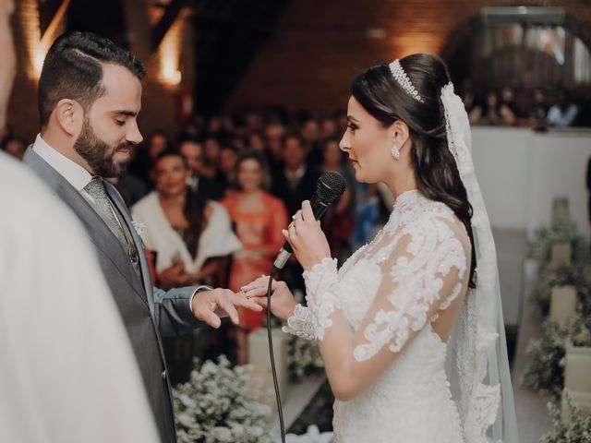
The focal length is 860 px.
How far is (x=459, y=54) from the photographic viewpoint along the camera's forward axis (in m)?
16.7

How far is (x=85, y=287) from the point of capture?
29.6 inches

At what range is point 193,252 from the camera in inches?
205

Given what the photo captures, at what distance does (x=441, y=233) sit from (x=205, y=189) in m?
3.82

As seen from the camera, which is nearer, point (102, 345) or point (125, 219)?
point (102, 345)

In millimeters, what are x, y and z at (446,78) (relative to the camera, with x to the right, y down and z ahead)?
(385, -364, 2189)

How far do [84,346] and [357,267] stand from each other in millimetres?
1482

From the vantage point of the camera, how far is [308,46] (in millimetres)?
16922

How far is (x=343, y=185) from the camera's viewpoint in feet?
7.32

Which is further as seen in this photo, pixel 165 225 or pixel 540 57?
pixel 540 57

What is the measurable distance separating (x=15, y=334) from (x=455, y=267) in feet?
4.69

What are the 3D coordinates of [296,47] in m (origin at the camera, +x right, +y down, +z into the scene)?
(0.03, -3.44, 16.95)

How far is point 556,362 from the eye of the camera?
5086mm

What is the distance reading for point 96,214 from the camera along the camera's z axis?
2.02m

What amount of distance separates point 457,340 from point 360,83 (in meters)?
0.77

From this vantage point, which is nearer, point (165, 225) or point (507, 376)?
point (507, 376)

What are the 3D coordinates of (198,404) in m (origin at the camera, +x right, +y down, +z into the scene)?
(-0.42, 0.78, 3.66)

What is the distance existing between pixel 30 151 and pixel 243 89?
49.8 feet

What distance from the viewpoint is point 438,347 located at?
7.04 feet

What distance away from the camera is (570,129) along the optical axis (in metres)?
11.3

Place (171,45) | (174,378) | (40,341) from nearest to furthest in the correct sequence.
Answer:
(40,341)
(174,378)
(171,45)

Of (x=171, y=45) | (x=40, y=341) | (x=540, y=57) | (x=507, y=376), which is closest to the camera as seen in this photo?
(x=40, y=341)

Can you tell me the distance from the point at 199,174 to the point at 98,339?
212 inches
